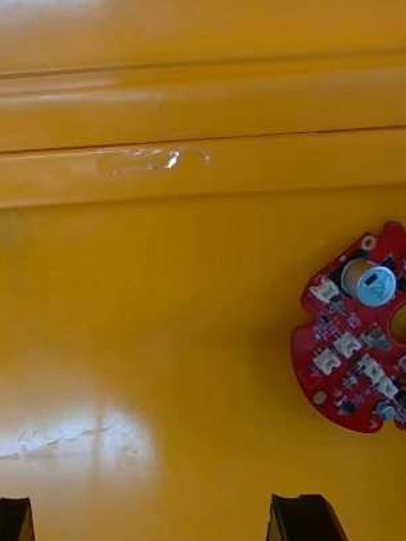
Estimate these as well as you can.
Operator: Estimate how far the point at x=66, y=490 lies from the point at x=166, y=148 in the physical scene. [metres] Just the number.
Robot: 0.193
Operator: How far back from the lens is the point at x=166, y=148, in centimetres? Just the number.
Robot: 14.1
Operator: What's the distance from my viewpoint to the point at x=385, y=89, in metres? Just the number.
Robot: 0.141
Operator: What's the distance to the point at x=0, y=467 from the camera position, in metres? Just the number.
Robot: 0.251
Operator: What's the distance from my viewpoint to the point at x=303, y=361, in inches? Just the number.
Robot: 8.9
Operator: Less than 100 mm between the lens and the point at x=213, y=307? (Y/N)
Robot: N.
